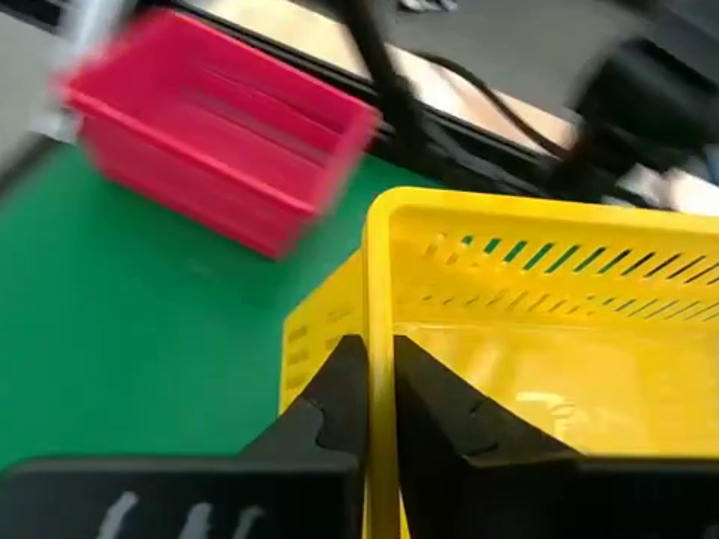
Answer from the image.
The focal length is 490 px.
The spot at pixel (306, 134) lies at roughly 380 millimeters from the camera.
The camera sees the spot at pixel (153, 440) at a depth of 231 millimeters.
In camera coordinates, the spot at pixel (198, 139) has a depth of 356 millimeters.
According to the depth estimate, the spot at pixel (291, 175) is 363 millimeters from the camera.
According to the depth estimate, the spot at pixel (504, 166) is 430 millimeters from the camera.
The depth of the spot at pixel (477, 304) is 165 millimeters.
